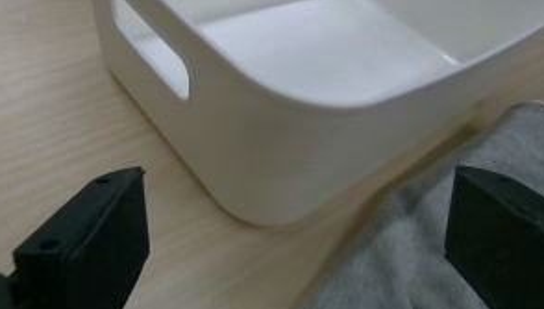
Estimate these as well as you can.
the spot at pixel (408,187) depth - 8.6 inches
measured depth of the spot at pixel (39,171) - 7.8 inches
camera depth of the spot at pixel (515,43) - 7.6 inches
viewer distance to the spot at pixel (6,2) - 11.1 inches
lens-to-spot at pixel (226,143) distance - 6.6 inches
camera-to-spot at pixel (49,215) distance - 7.3 inches
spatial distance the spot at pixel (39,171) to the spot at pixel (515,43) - 9.5 inches
